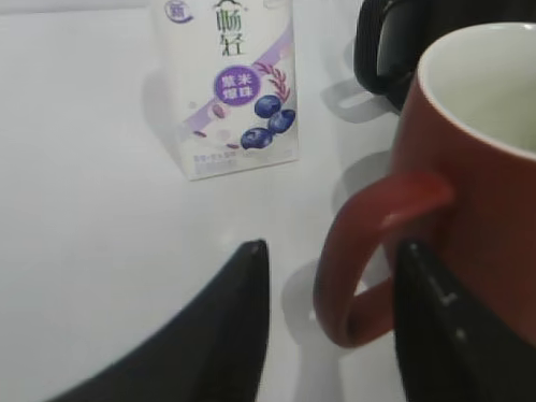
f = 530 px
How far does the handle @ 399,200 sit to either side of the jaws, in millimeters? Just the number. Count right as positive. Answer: +18
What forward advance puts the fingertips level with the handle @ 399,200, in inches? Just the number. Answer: 1.0
